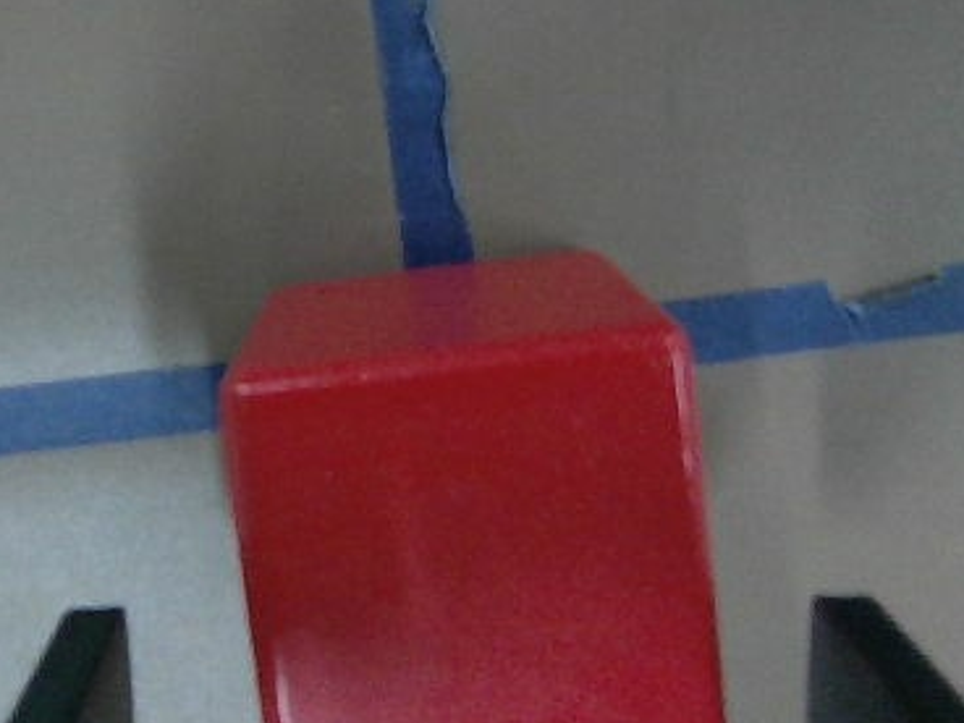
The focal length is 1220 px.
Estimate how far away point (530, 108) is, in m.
0.171
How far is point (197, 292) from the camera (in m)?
0.175
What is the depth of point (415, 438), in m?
0.127
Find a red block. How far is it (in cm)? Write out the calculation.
Position in the image: (467, 488)
Edge pixels: (243, 555), (703, 501)
Apparent size = √((703 - 243)² + (555 - 501)²) = 463 px
Physical size ≈ 4.9 cm
Distance = focal length × physical size / apparent size = 1220 × 4.9 / 463 = 12.9 cm
